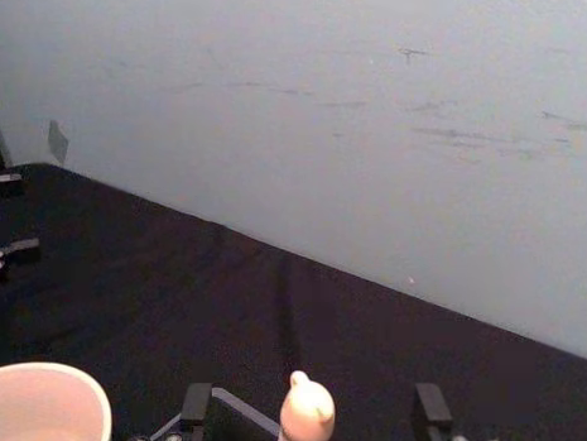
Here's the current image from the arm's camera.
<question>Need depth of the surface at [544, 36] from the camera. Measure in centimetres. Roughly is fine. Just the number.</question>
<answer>33</answer>
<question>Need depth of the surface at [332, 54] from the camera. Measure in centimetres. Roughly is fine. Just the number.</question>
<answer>43</answer>
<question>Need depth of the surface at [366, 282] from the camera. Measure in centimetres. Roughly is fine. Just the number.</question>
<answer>49</answer>
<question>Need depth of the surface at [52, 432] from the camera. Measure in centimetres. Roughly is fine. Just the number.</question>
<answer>31</answer>
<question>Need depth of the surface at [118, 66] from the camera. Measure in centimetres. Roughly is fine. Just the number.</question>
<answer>62</answer>
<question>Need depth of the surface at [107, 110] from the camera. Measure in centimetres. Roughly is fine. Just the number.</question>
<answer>67</answer>
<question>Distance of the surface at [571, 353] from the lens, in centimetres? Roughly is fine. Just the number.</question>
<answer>40</answer>
